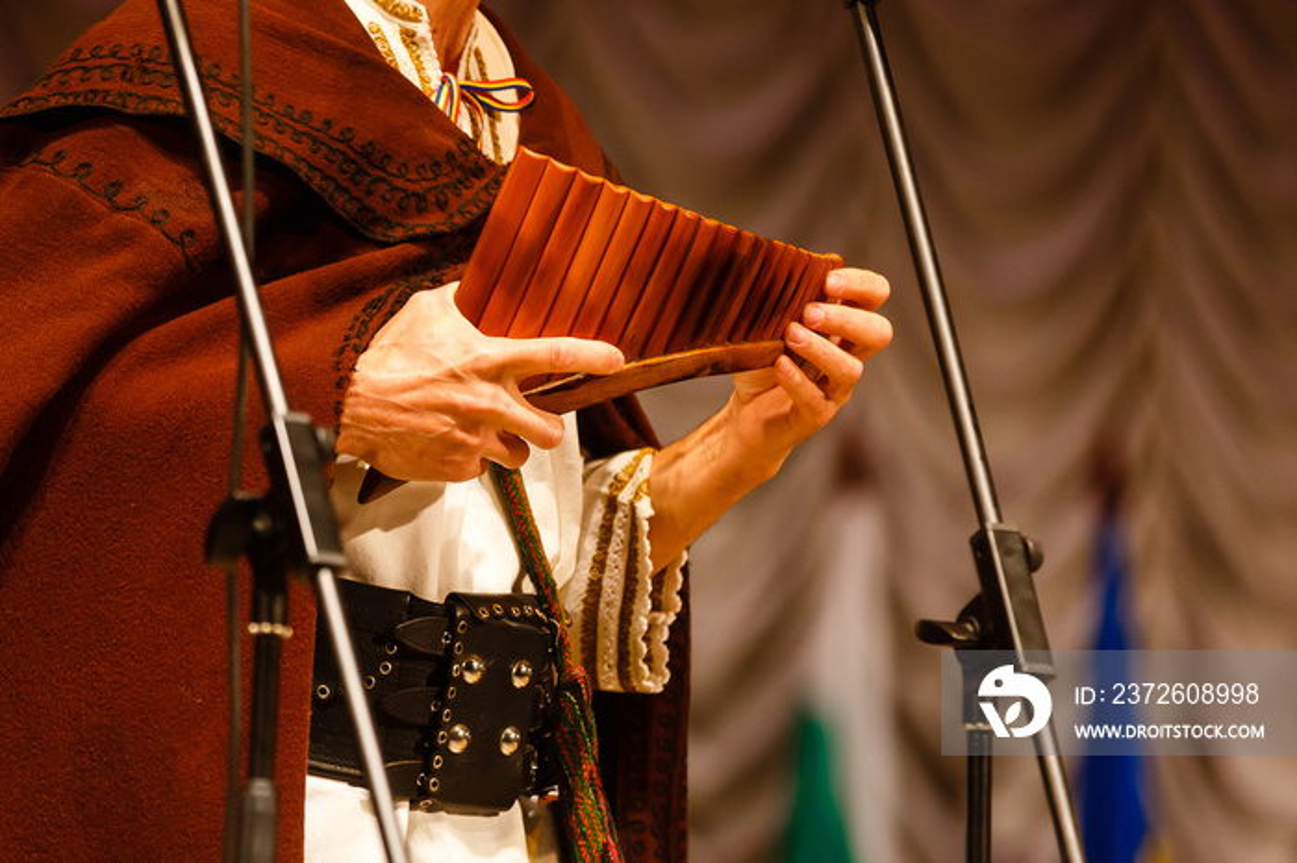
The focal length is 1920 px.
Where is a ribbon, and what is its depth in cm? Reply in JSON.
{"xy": [480, 97], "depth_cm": 137.1}
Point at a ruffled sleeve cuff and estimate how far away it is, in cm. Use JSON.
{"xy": [621, 580], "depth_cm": 135.4}
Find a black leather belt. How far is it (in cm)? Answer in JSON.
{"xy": [441, 697], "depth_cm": 116.6}
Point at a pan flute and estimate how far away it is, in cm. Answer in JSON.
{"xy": [629, 282], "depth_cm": 116.3}
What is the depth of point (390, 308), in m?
1.143
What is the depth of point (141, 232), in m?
1.116
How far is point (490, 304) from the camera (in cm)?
113.5
